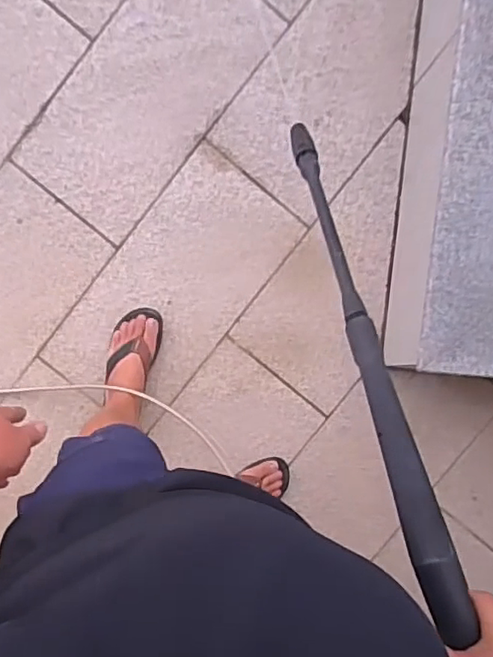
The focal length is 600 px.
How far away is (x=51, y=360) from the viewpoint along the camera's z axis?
53.37 inches

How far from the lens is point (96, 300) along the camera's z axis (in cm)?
137.5

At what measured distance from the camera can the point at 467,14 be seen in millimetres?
1190

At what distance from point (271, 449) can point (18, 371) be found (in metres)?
0.616

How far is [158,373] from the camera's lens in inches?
53.99

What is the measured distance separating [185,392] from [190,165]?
1.665 feet

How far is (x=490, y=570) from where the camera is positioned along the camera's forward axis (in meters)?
1.379

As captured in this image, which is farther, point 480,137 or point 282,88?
point 282,88

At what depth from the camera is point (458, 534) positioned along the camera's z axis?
1.386 m

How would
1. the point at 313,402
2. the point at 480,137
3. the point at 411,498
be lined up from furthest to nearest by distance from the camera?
the point at 313,402 → the point at 480,137 → the point at 411,498

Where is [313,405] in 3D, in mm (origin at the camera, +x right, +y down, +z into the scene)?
(154, 196, 1388)

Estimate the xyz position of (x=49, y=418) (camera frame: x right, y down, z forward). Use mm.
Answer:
(-458, 220, 1339)

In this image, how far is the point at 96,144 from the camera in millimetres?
1411

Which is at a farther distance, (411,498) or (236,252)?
(236,252)

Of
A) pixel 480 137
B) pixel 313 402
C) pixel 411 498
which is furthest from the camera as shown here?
pixel 313 402

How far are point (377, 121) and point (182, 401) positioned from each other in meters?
0.769

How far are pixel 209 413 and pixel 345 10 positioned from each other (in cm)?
93.9

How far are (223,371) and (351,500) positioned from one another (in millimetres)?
437

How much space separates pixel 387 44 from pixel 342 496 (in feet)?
3.370

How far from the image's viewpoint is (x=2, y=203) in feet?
4.555

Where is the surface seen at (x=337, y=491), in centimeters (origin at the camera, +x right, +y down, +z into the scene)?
(21.7, 40.4, 138.9)

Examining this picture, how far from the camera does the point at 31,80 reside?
55.58 inches
